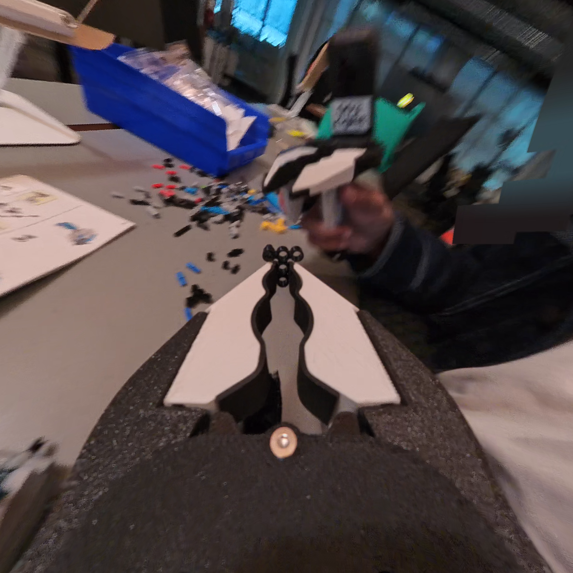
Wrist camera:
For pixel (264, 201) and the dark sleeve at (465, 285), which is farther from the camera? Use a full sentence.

Of pixel (264, 201) and the dark sleeve at (465, 285), the one farther from the camera is pixel (264, 201).

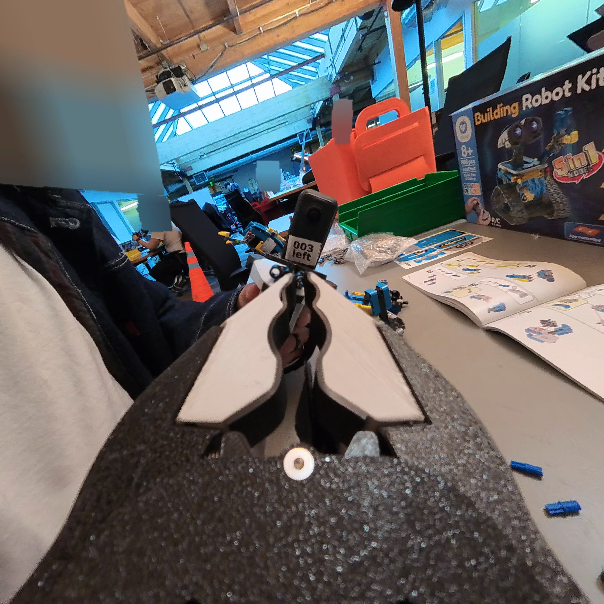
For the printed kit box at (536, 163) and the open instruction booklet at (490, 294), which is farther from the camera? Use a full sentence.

Of the printed kit box at (536, 163) and the open instruction booklet at (490, 294), the one farther from the camera is the printed kit box.

